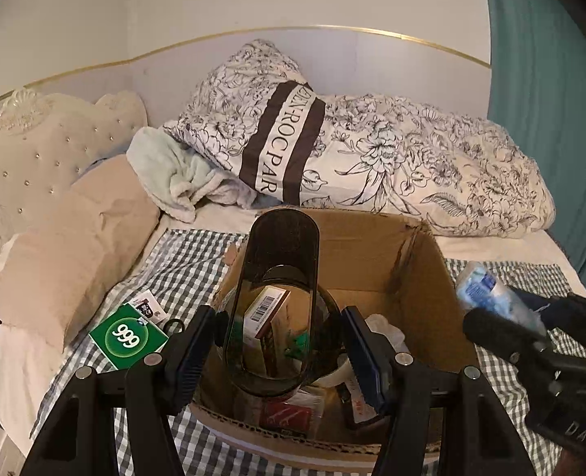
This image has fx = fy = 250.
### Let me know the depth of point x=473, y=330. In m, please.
~0.096 meters

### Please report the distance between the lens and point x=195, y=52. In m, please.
~0.999 meters

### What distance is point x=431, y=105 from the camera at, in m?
~0.672 meters

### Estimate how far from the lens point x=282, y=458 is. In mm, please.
~143 millimeters

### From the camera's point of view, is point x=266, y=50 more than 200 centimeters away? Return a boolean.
false

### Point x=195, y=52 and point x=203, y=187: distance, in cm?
~101.3 centimeters

